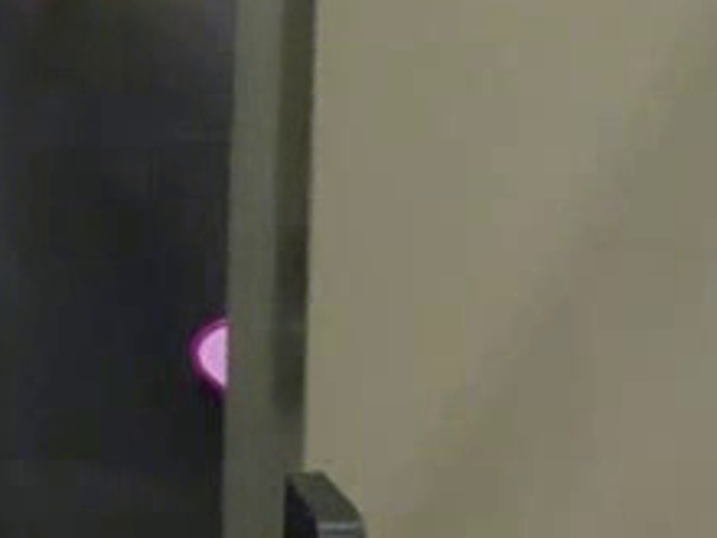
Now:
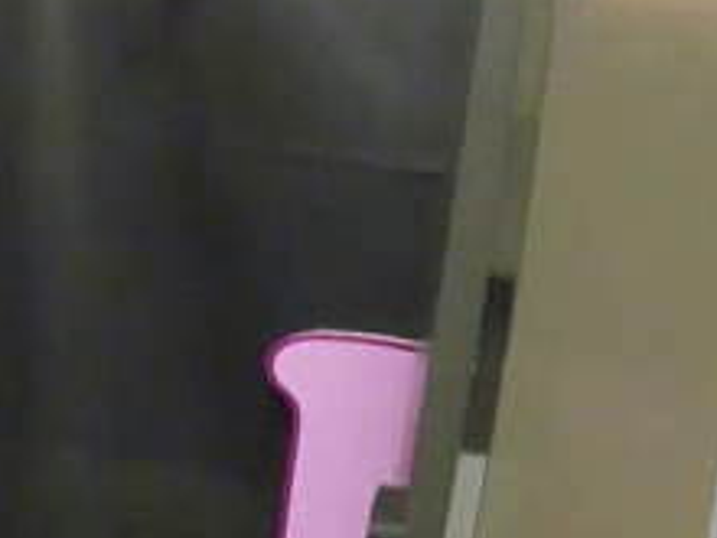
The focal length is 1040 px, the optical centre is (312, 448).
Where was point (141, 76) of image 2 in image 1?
[36, 81]
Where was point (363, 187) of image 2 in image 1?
hidden
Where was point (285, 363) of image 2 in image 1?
[208, 352]
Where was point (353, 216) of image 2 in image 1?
hidden
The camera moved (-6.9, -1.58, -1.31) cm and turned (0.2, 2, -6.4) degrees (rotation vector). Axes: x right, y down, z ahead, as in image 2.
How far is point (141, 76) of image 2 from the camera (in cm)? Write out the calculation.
Match in image 1: (36, 81)
Lens distortion: too large to triangulate
Depth ≈ 74.4 cm
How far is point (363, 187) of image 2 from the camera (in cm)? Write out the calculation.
Match in image 1: hidden, so can't triangulate
Depth ≈ 74.4 cm
